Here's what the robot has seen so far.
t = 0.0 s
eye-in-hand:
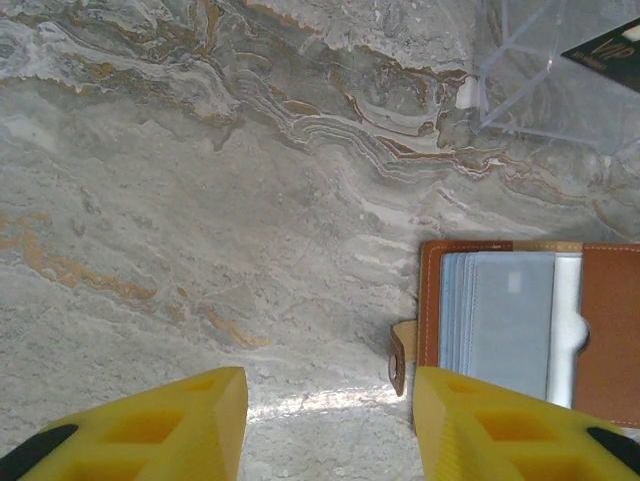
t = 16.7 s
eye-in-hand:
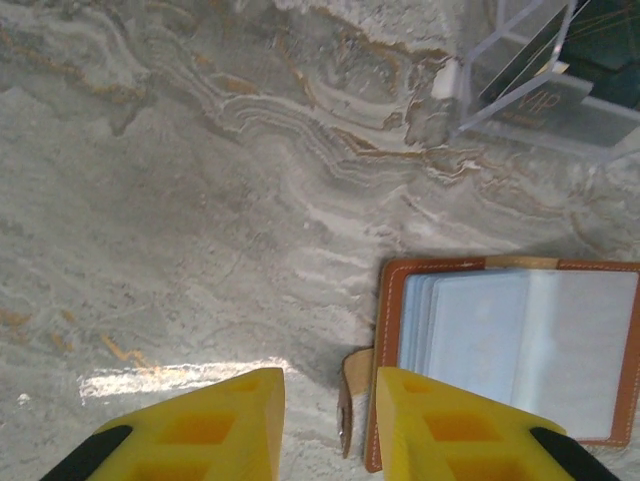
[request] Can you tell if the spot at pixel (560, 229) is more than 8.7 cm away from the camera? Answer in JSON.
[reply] {"result": true}
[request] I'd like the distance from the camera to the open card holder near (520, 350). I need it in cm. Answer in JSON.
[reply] {"result_cm": 19.9}
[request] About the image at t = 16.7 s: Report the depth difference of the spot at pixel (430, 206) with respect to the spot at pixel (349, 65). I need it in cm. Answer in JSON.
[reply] {"result_cm": 2.6}
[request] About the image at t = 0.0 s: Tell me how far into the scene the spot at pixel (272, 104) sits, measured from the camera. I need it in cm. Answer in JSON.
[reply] {"result_cm": 17.5}
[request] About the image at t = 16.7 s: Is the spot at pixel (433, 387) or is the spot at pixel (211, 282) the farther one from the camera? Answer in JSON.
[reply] {"result": "spot at pixel (211, 282)"}
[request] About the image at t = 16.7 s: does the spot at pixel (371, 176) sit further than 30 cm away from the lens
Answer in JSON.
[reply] {"result": false}
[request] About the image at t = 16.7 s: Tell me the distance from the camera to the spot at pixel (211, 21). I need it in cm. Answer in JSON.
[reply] {"result_cm": 13.1}
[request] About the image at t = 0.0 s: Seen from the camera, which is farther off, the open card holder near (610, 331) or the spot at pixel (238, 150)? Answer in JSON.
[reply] {"result": "open card holder near (610, 331)"}
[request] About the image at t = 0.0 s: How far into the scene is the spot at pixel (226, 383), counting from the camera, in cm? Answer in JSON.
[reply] {"result_cm": 7.9}
